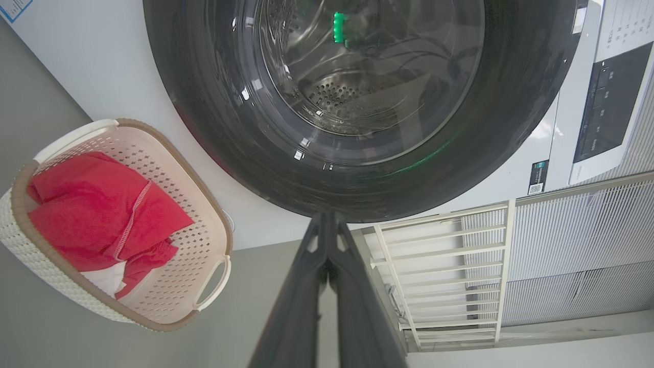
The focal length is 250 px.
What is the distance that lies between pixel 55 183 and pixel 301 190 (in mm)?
336

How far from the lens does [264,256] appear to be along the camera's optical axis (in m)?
0.827

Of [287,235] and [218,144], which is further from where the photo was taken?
[287,235]

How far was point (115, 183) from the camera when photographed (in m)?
0.349

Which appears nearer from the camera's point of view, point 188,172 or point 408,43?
point 408,43

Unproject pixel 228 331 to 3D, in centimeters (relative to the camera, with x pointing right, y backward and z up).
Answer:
(-24.1, -60.0, -37.2)

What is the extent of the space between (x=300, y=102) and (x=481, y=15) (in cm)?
26.0

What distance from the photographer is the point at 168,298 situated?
0.411 m

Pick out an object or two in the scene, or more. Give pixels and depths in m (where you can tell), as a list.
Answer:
- door (245, 153): 0.381 m
- basket (161, 290): 0.426 m
- white railing (439, 266)

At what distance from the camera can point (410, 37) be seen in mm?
321

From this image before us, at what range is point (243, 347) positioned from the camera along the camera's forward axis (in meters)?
0.633

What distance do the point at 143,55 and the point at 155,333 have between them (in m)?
0.472

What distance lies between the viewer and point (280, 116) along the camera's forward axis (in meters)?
0.404

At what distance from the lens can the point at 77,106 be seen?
1.354 feet

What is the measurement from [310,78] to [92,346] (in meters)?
0.523

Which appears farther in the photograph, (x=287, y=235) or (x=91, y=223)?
(x=287, y=235)

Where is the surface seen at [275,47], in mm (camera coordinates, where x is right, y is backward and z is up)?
(-75, -358, 190)

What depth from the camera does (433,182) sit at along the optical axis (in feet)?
1.229
